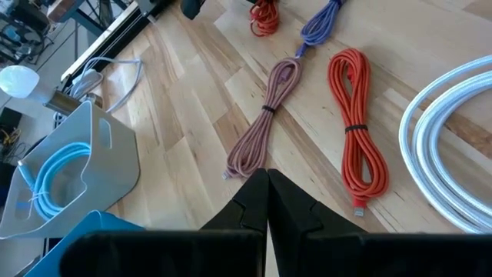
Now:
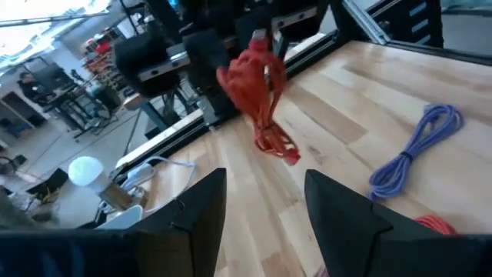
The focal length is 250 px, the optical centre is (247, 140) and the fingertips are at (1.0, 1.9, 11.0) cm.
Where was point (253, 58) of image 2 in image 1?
out of view
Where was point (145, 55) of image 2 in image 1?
out of view
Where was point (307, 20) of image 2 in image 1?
out of view
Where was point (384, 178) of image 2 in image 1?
[314, 27]
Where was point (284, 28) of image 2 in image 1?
out of view
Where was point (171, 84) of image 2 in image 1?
out of view
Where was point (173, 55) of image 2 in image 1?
out of view
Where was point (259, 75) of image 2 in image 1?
out of view
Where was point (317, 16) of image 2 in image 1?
out of view
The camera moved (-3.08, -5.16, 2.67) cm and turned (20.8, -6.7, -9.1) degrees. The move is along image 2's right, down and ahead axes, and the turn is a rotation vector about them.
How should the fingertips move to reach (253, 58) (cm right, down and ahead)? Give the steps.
In image 1: out of view, so can't triangulate
Depth ≈ 13.6 cm
Right of the camera = (x − centre x) × depth / focal length = (253 − 247) × 13.6 / 250 = 0.3 cm
Down from the camera = (y − centre y) × depth / focal length = (58 − 140) × 13.6 / 250 = -4.5 cm
From the fingertips = (right, down, depth) − fingertips = (0.3, -4.5, 13.6) − (1.0, 1.9, 11.0) = (-0.7, -6.4, 2.6) cm
Would the fingertips close on that exact spot? no
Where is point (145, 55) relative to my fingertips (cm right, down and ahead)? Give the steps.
In image 1: out of view, so can't triangulate
Depth ≈ 20.4 cm
Right of the camera = (x − centre x) × depth / focal length = (145 − 247) × 20.4 / 250 = -8.3 cm
Down from the camera = (y − centre y) × depth / focal length = (55 − 140) × 20.4 / 250 = -6.9 cm
From the fingertips = (right, down, depth) − fingertips = (-8.3, -6.9, 20.4) − (1.0, 1.9, 11.0) = (-9.3, -8.8, 9.4) cm
Would the fingertips close on that exact spot? no
